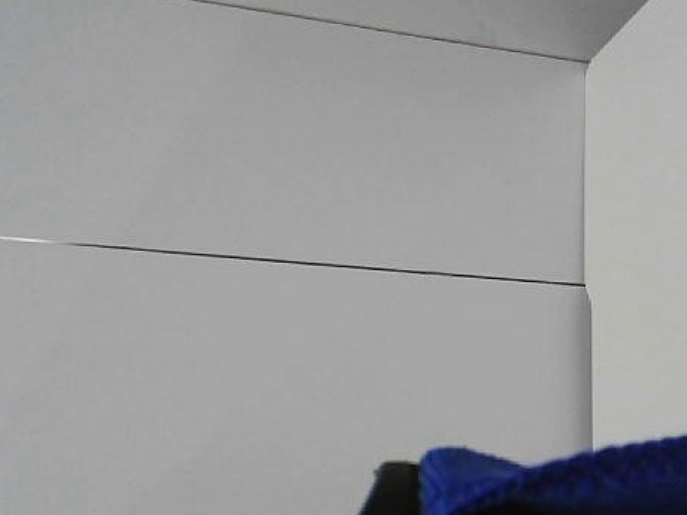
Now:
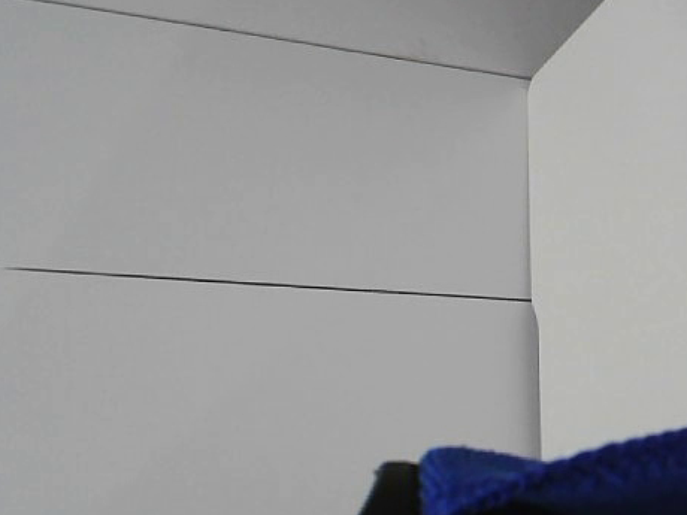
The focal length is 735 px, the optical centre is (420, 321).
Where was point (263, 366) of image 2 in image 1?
[319, 344]
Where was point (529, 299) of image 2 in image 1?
[583, 284]
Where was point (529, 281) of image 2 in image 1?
[583, 265]
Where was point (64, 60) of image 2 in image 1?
[135, 45]
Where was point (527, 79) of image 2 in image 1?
[586, 63]
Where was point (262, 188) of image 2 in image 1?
[320, 171]
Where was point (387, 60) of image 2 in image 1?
[445, 44]
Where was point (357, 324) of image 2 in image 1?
[411, 305]
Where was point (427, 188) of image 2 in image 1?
[483, 172]
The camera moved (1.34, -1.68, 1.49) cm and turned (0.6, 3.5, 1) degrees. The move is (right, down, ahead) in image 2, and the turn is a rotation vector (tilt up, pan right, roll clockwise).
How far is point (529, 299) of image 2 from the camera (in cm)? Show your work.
In image 1: (583, 284)
Lens distortion: small
Corrected for the turn = (583, 284) rotated by (-0.6, -3.5, -1) degrees = (536, 290)
Parallax in y = 290 - 299 = -9 px, too small to triangulate
Depth by eye ~ 125.7 cm
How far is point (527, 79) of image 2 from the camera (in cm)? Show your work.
In image 1: (586, 63)
Lens distortion: small
Corrected for the turn = (586, 63) rotated by (-0.6, -3.5, -1) degrees = (535, 72)
Parallax in x = 535 - 527 = 8 px, too small to triangulate
Depth by eye ~ 130.5 cm
